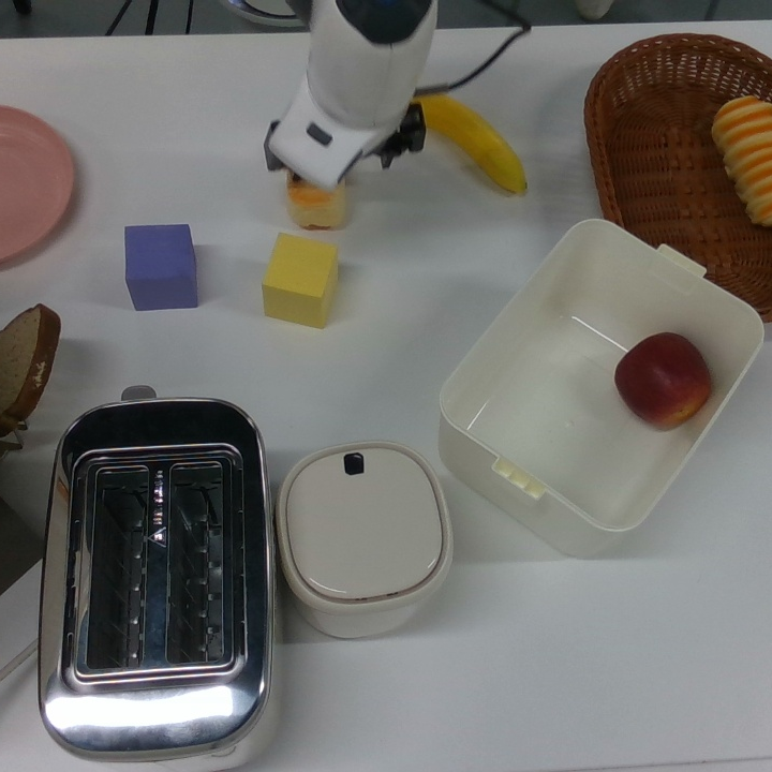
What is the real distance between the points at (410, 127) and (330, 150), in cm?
14.6
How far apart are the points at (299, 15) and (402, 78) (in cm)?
9.9
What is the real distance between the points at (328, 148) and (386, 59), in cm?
12.4
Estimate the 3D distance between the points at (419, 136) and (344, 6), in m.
0.276
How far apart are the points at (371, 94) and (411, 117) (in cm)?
18.7
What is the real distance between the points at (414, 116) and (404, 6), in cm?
24.8
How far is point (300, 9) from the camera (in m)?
0.705
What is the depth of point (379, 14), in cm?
62.9
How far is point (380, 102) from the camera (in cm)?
72.0
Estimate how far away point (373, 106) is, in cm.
73.0
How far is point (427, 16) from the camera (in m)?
0.639
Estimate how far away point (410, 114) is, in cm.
88.0
